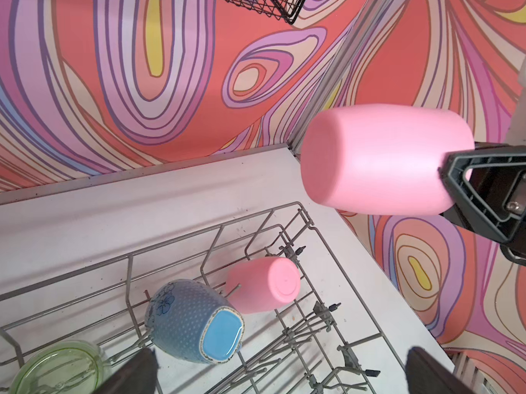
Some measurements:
> If the two were slid sideways, each keeping its distance from the camera, until they overlapped in the picture, which of the pink tumbler at (375, 150) or the light blue mug at (193, 321) would be on top?
the pink tumbler
> Which side of the pink tumbler at (375, 150) is the light blue mug at (193, 321) on, left or right?
left
> If someone pokes the right side of the pink tumbler at (375, 150) from the camera's perspective, does it slide farther or closer with respect to the light blue mug at (193, 321)?
closer
> Suppose a cable pulls the pink tumbler at (375, 150) and the light blue mug at (193, 321) toward the lens at the same speed. Does the pink tumbler at (375, 150) arrive first?
yes
